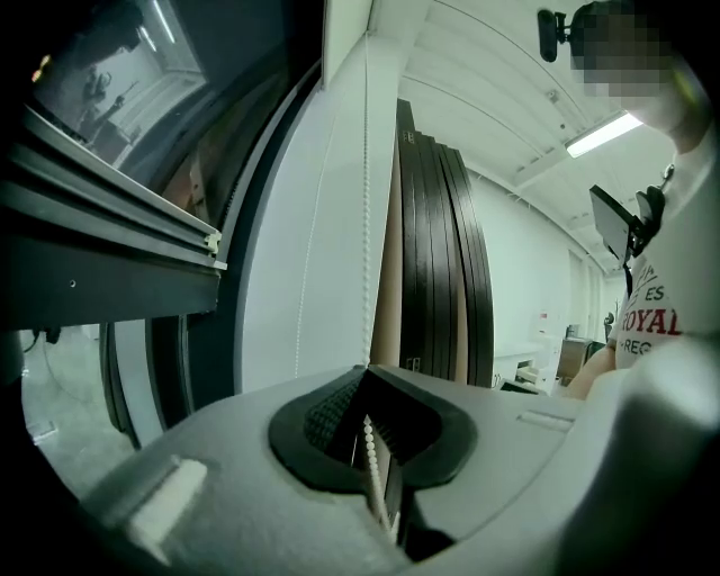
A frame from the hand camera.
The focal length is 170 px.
<question>Find the depth of the spot at pixel (x=457, y=227).
(A) 287 mm
(B) 546 mm</question>
<answer>B</answer>
<question>Find the depth of the spot at pixel (x=351, y=150).
(A) 328 mm
(B) 133 mm
(C) 209 mm</question>
<answer>A</answer>
<question>Find the depth of the spot at pixel (x=293, y=198).
(A) 137 mm
(B) 302 mm</question>
<answer>B</answer>
<question>Find the depth of the spot at pixel (x=515, y=298).
(A) 5847 mm
(B) 1607 mm
(C) 843 mm
(D) 3066 mm</question>
<answer>B</answer>
<question>Find the depth of the spot at pixel (x=210, y=245).
(A) 292 mm
(B) 429 mm
(C) 135 mm
(D) 199 mm</question>
<answer>D</answer>
